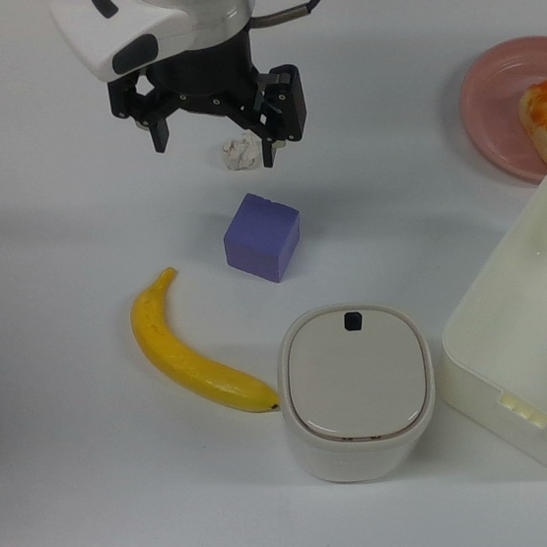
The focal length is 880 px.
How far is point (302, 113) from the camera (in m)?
0.69
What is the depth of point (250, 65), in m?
0.64
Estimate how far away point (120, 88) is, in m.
0.67
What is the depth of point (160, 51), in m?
0.56
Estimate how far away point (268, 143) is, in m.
0.70
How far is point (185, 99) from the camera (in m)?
0.66
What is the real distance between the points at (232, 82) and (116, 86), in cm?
10.1
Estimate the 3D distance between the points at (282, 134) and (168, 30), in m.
0.17
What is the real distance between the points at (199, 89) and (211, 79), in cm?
1.2
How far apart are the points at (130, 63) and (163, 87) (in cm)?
10.7
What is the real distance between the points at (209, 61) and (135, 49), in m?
0.06
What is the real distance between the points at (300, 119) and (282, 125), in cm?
2.1
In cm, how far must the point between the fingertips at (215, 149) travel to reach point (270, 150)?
5.4
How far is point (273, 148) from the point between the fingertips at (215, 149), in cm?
5.8
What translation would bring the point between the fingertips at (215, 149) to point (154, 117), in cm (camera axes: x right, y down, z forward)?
-4.3, -1.7, -4.6
